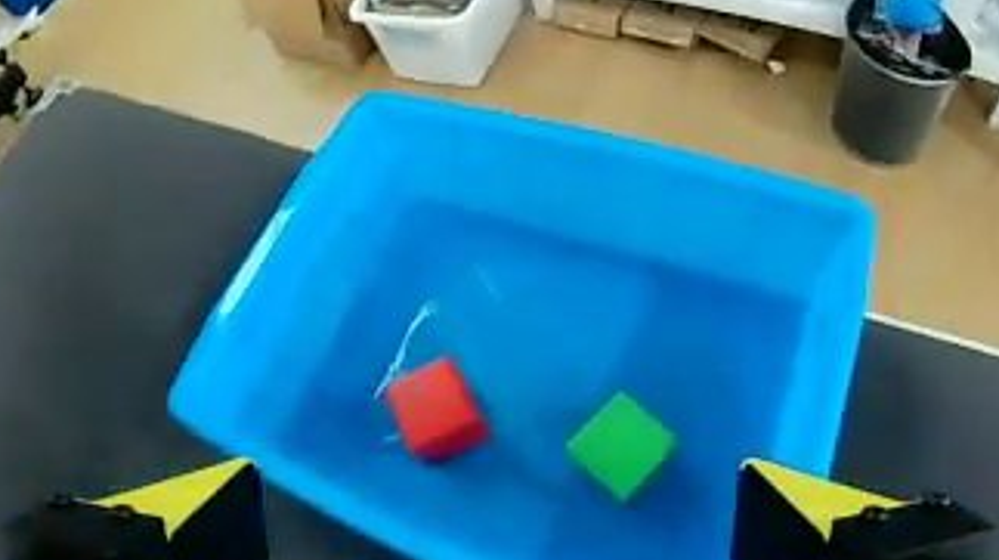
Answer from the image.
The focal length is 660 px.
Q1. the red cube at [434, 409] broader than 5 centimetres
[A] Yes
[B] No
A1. B

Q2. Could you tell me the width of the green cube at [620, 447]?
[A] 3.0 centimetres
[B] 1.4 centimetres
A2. A

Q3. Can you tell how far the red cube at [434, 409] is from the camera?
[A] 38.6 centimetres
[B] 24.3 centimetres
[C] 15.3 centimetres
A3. B

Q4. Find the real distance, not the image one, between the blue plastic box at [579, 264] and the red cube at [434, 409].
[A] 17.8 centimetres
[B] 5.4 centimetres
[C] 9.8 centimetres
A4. C

